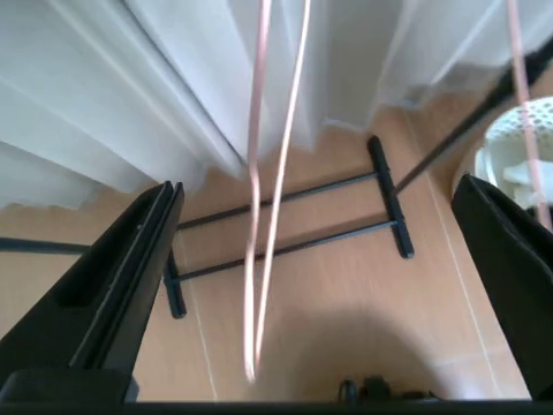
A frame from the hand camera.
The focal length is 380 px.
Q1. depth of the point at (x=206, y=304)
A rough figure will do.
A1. 1.2 metres.

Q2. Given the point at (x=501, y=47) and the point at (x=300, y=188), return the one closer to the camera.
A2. The point at (x=501, y=47).

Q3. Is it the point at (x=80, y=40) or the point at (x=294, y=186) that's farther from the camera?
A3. The point at (x=294, y=186).

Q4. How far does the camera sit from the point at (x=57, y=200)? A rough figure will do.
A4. 1.2 metres.

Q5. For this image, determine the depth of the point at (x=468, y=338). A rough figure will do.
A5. 1.1 metres.

